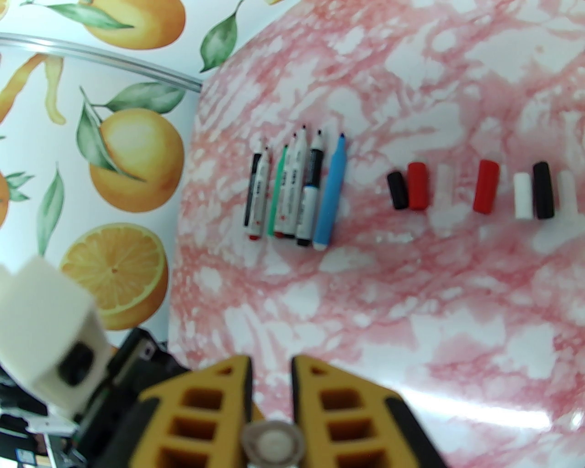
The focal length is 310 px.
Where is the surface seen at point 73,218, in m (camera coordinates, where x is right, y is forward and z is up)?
(-0.486, 0.614, 0.004)

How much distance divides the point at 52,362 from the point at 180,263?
600mm

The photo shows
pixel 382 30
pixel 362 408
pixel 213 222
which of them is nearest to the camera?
pixel 362 408

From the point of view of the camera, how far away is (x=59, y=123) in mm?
583

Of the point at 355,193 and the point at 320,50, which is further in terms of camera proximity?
the point at 320,50

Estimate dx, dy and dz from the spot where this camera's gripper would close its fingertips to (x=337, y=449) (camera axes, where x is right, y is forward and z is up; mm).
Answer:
(10, -45, 5)

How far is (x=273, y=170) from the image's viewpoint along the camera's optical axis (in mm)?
408

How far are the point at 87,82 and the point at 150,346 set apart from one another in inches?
30.09

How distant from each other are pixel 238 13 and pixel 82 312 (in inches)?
24.85

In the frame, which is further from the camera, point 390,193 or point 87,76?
point 87,76

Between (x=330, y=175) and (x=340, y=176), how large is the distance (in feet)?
0.035

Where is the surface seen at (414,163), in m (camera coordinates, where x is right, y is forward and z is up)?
(0.114, 0.227, 0.046)

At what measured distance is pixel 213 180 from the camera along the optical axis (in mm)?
561

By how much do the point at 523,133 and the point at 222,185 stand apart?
46.0 centimetres

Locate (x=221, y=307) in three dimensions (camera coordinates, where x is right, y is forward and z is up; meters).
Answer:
(-0.085, 0.467, -0.138)

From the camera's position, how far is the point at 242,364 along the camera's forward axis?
80mm

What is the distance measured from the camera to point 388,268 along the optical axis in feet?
0.817

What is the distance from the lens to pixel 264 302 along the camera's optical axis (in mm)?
380

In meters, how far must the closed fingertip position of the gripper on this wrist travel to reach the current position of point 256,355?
0.317

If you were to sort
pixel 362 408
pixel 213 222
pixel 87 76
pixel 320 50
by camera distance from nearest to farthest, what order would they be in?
1. pixel 362 408
2. pixel 320 50
3. pixel 213 222
4. pixel 87 76

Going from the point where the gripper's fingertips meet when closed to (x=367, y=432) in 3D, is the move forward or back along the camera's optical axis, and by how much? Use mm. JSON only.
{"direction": "back", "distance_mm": 36}

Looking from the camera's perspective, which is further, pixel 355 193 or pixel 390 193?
pixel 355 193

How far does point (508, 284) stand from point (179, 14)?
702 mm

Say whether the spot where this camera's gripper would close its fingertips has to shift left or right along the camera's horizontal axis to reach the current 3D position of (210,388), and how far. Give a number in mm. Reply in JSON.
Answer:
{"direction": "left", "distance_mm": 19}

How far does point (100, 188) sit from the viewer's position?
65.7 cm

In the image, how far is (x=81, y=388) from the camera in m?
0.080

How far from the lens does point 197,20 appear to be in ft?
1.756
